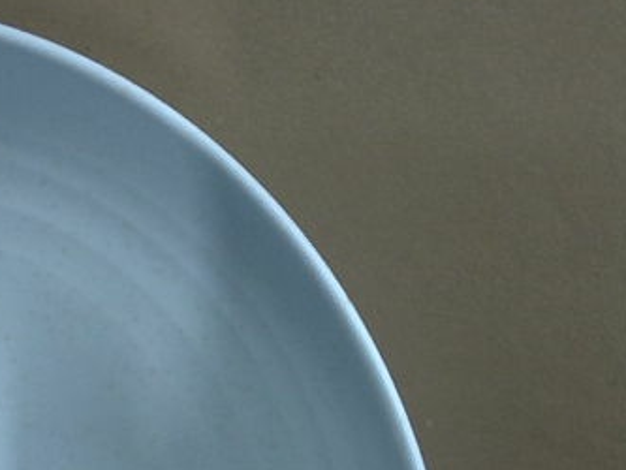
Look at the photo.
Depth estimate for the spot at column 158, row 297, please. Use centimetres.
The depth is 16.5 centimetres.
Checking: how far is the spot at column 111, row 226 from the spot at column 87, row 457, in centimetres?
Roughly 4.5 centimetres in a straight line.
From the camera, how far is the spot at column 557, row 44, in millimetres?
The camera is 172 millimetres from the spot at column 557, row 44.
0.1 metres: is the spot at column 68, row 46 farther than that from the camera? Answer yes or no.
Yes
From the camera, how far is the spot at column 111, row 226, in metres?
It's roughly 0.165 metres from the lens.
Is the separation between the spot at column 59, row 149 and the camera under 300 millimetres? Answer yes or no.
Yes
